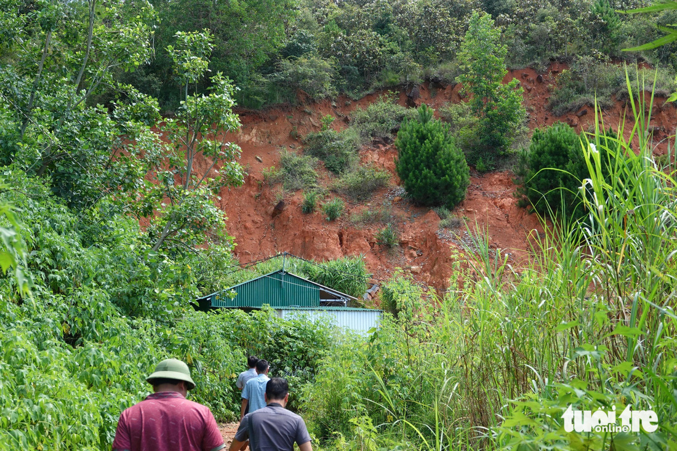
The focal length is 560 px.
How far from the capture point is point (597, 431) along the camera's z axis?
192cm

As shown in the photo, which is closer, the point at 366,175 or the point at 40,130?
the point at 40,130

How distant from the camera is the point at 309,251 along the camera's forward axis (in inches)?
926

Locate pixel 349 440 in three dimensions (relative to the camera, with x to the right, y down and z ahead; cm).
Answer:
(13, 256, 664)

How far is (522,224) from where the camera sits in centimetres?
2267

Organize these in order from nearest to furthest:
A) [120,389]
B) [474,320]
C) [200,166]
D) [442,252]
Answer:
[474,320]
[120,389]
[442,252]
[200,166]

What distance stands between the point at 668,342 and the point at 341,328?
10.7 meters

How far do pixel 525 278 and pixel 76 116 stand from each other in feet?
30.6

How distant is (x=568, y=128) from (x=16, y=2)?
19.4 meters

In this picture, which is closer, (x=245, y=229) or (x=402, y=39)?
(x=245, y=229)

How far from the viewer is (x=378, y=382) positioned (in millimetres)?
6855

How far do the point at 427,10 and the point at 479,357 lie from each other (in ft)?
102

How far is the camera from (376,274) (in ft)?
72.2

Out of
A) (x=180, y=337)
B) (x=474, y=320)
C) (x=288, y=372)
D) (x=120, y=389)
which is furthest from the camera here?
(x=288, y=372)

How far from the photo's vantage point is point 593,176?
2.72 m

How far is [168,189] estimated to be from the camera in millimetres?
10625

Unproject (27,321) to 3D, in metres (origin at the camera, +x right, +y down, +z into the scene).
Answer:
(-3.18, 0.98, 5.69)

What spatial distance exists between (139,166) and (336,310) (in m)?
7.01

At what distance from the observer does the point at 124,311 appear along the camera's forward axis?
27.5ft

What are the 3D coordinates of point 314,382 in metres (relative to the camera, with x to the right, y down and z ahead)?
(-0.46, 3.08, 10.91)

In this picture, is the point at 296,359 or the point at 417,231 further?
the point at 417,231

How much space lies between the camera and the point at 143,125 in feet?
35.3

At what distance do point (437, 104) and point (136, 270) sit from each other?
78.2 feet
